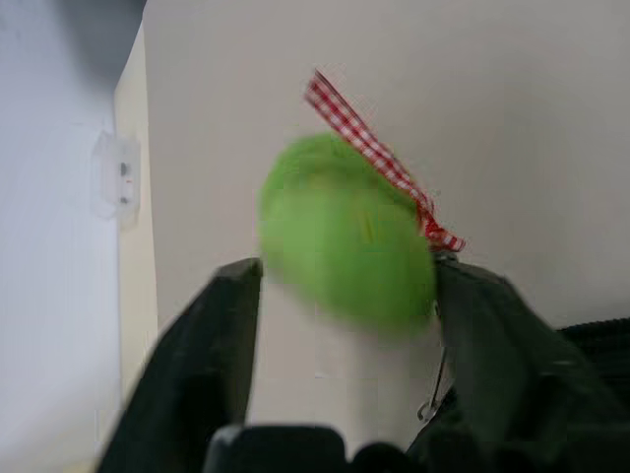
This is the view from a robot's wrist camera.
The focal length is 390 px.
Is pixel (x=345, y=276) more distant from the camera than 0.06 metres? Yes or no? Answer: Yes.
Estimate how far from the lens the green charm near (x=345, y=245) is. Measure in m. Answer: 0.091
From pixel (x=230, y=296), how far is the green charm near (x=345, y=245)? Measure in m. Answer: 0.029
